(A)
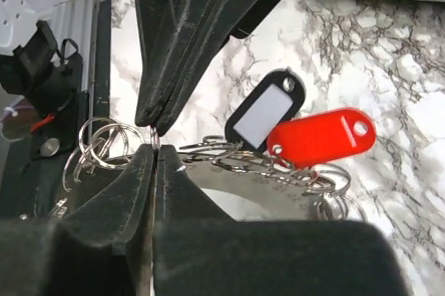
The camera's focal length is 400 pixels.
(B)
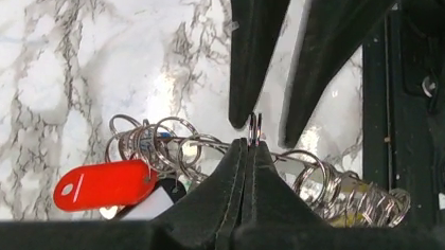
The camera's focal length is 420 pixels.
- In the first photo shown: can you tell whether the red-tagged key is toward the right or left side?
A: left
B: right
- B
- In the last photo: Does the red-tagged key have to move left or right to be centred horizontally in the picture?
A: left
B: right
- B
